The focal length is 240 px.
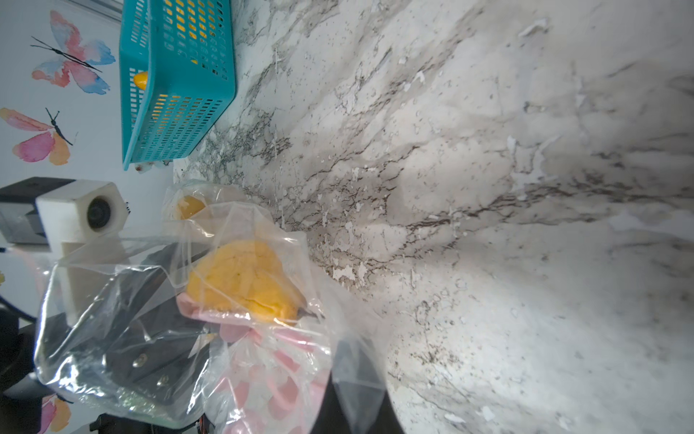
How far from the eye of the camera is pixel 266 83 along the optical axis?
298 mm

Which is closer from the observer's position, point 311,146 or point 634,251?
point 634,251

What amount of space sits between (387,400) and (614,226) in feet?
0.384

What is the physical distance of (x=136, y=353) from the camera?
12.8 cm

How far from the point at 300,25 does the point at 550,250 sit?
0.280m

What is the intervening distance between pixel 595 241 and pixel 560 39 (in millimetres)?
89

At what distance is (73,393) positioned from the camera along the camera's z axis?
0.122 m

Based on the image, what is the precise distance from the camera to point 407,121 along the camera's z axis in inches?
6.62

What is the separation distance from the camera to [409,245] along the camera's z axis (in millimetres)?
168

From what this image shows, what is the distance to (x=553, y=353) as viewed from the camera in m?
0.117

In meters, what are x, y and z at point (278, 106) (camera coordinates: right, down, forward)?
(-0.081, -0.117, 0.279)

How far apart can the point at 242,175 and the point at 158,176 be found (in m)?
0.483

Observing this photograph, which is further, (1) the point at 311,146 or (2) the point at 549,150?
(1) the point at 311,146

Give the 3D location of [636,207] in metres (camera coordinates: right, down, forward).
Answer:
(0.117, -0.003, 0.099)

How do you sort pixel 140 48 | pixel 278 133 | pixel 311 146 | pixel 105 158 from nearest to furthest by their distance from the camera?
1. pixel 311 146
2. pixel 278 133
3. pixel 140 48
4. pixel 105 158

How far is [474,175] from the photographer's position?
140 millimetres

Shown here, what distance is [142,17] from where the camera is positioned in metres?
0.445
